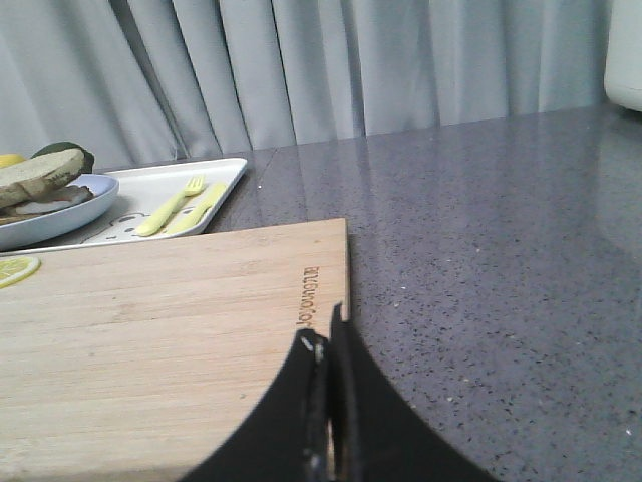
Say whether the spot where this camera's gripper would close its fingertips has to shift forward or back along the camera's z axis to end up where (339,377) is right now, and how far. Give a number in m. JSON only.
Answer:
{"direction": "back", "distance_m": 0.027}

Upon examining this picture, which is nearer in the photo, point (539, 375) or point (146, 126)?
point (539, 375)

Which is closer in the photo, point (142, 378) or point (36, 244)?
point (142, 378)

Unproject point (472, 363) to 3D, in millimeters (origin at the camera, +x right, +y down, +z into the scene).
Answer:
(78, 67, 251)

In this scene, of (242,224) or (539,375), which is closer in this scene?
(539,375)

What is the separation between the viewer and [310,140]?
77.1 centimetres

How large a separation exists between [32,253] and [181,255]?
0.15 m

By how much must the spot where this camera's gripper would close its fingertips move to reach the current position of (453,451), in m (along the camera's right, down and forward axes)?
(0.015, -0.002, -0.050)

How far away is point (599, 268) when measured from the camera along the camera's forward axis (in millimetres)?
318

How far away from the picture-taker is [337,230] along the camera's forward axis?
0.39 metres

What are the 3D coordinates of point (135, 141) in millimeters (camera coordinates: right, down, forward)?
(-285, -138, 778)

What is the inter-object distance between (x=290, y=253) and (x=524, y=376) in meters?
0.18

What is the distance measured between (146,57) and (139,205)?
279mm

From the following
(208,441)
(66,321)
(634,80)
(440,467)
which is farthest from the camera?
(634,80)

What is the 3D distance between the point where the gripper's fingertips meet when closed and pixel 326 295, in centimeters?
18.3

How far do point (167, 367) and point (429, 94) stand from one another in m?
0.60

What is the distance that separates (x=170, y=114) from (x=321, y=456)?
76.6cm

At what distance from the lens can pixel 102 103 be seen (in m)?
0.76

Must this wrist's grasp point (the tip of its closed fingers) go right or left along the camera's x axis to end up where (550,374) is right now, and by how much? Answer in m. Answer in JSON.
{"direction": "right", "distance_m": 0.107}

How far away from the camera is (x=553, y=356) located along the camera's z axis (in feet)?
0.81

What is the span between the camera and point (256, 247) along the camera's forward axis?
0.38m

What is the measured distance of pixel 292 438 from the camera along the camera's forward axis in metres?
0.07

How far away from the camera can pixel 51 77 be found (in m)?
0.75

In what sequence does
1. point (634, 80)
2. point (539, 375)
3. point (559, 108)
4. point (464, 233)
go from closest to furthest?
point (539, 375) → point (464, 233) → point (634, 80) → point (559, 108)

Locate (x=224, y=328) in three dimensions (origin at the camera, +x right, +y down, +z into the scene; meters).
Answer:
(-0.053, 0.057, 0.281)

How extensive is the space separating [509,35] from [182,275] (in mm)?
574

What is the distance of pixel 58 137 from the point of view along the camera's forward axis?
0.79 meters
